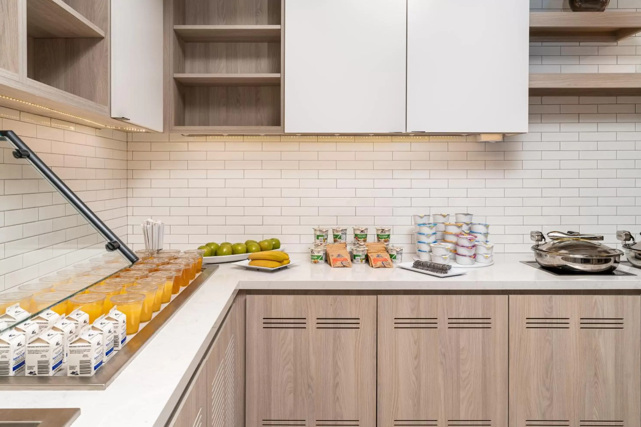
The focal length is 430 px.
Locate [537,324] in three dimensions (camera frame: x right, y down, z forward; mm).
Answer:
(1147, 586, 2275)

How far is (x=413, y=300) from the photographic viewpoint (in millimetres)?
2278

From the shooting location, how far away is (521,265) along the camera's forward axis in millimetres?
2620

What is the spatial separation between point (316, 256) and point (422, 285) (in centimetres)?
69

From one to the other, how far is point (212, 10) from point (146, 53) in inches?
30.8

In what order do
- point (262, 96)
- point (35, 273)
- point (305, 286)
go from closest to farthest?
point (35, 273) < point (305, 286) < point (262, 96)

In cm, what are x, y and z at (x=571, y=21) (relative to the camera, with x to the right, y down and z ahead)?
(152, -116, 260)

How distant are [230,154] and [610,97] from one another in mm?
2604

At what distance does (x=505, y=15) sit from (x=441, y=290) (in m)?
1.62

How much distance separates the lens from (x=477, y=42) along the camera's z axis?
98.0 inches

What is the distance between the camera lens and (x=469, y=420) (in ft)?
7.55

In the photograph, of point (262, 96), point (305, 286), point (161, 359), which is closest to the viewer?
point (161, 359)

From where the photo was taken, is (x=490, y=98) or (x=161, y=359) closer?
(x=161, y=359)

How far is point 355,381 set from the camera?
91.0 inches

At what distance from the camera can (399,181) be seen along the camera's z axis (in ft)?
9.73

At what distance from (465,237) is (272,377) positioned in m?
1.37

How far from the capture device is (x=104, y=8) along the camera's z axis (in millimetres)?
1844

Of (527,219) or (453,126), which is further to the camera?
(527,219)

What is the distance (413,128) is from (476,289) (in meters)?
0.98

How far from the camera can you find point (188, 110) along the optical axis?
114 inches

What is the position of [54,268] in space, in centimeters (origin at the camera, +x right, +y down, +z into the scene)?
(-63, 13, 103)

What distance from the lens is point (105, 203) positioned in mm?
2638

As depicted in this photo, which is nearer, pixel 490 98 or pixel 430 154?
pixel 490 98
